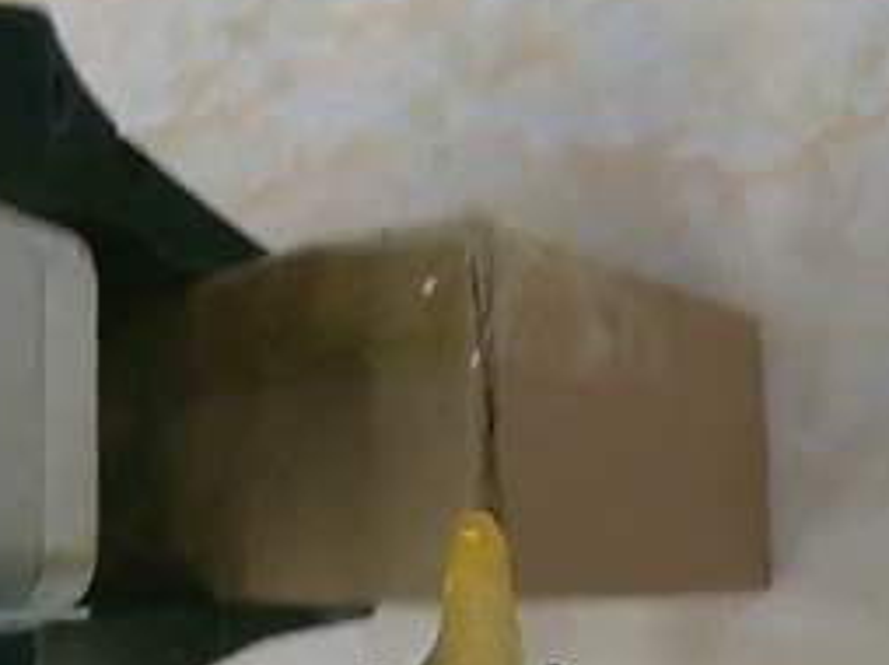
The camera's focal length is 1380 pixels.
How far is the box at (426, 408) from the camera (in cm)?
22.2
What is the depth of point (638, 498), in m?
0.251
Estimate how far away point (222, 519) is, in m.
0.240
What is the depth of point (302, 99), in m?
0.391
